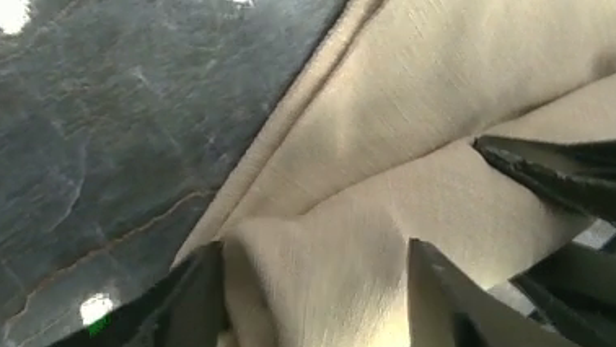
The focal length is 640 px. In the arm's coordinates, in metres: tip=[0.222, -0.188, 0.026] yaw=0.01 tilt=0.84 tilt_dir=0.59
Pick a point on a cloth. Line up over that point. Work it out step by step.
Cloth: at (483, 25)
Going straight down, the gripper lands at: (313, 258)
Error right in the picture ≈ 0.089 m
Error up in the picture ≈ 0.037 m
Picture right, in the arm's axes = (cos(yaw), sin(yaw)) = (cos(0.01), sin(0.01)) = (1.000, 0.010)
Picture up, in the arm's axes = (-sin(yaw), cos(yaw)) = (-0.010, 1.000)
Move = error right × picture right + error up × picture up = 0.089 × (1.000, 0.010) + 0.037 × (-0.010, 1.000) = (0.089, 0.038) m
Goal = tip + move = (0.222, -0.188) + (0.089, 0.038) = (0.311, -0.150) m
Length of the move = √(0.089² + 0.038²) = 0.097 m
Lined up to begin with (within 0.02 m)? 0.097 ≥ 0.02, so no
